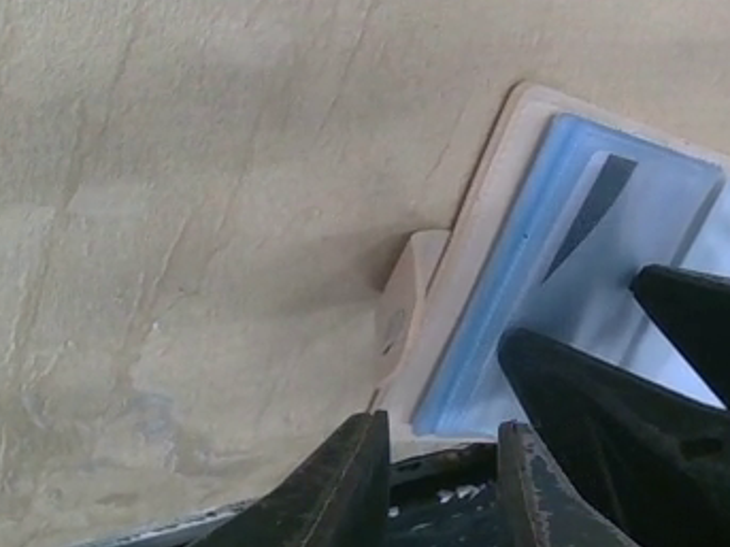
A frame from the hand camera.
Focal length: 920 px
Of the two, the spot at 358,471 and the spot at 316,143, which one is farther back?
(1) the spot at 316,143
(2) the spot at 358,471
1
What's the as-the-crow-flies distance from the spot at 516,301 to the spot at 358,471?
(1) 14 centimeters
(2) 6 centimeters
1
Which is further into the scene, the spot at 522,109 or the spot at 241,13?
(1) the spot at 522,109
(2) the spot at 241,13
1
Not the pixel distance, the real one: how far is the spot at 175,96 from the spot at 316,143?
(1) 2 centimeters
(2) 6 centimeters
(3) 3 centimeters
3
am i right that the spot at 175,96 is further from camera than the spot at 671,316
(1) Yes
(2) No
2
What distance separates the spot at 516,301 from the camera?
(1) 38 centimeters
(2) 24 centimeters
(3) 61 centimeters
2
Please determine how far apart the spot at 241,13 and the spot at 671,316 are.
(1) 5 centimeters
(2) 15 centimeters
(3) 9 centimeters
2
